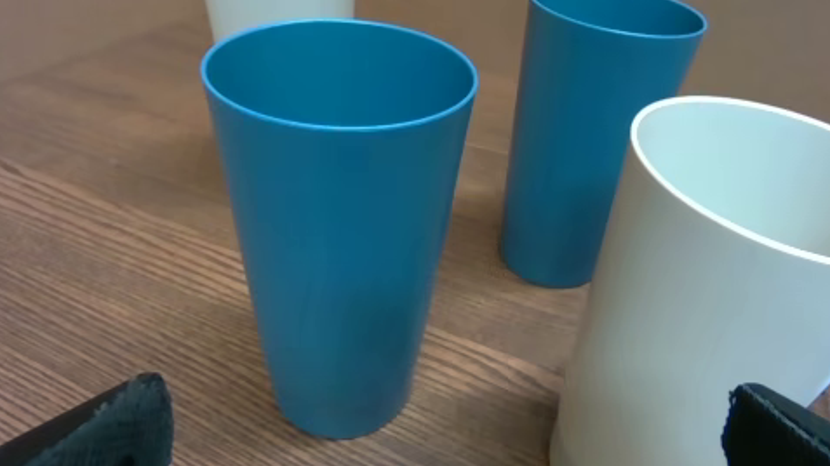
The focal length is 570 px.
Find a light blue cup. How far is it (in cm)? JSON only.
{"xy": [341, 94], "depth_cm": 23.6}
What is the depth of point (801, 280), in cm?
13.6
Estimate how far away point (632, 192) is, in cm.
16.5
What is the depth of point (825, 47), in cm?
49.6
